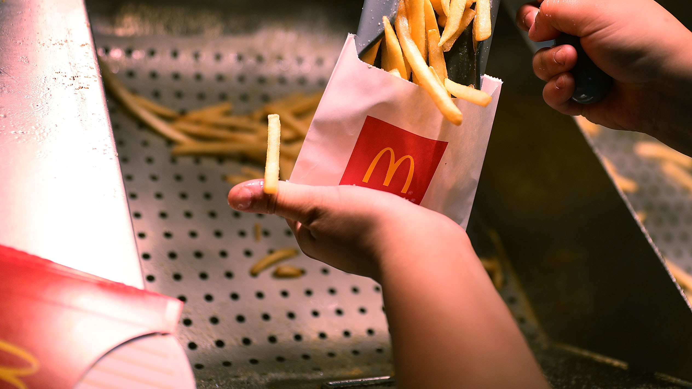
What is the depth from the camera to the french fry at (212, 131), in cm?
97.0
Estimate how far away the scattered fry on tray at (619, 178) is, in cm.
112.2
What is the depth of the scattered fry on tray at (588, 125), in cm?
119.6
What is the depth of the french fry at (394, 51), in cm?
71.5
